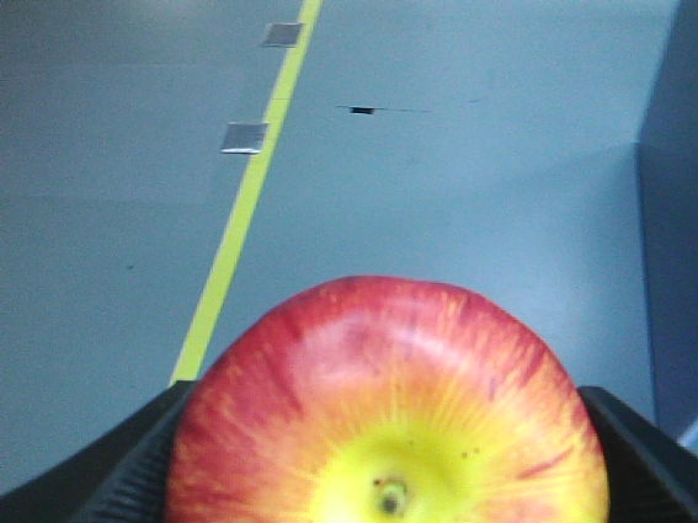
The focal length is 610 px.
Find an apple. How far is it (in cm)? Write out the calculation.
Pixel: (389, 436)
Edge pixels: (176, 433), (595, 433)
Size in the image = 595 - 176 = 419 px
True size ≈ 6.9 cm
Depth = focal length · true size / size in the image = 610 · 6.9 / 419 = 10.0 cm
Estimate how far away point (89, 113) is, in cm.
182.0
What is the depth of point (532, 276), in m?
1.349
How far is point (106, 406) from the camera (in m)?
1.315
